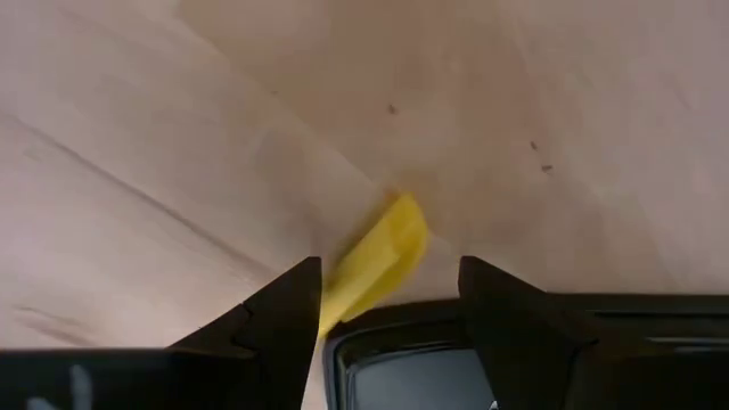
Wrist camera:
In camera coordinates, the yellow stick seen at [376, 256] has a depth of 106 mm.
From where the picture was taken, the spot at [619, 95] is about 79 mm away.
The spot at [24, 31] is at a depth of 73 mm.
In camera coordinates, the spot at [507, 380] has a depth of 80 mm.
